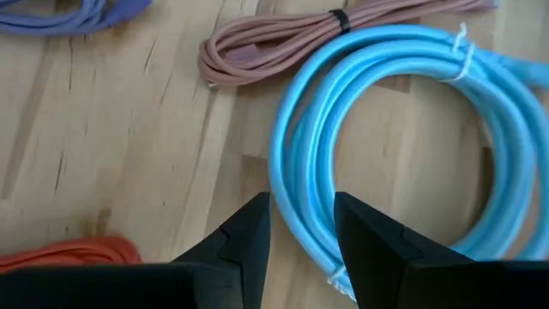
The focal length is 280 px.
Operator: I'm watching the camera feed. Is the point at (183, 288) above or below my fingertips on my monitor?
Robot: below
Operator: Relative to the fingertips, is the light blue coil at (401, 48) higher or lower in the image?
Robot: higher
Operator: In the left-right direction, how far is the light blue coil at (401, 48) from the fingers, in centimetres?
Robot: right by 4.6
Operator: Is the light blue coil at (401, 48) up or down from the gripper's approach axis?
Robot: up
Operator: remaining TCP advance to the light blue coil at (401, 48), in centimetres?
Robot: 4.3
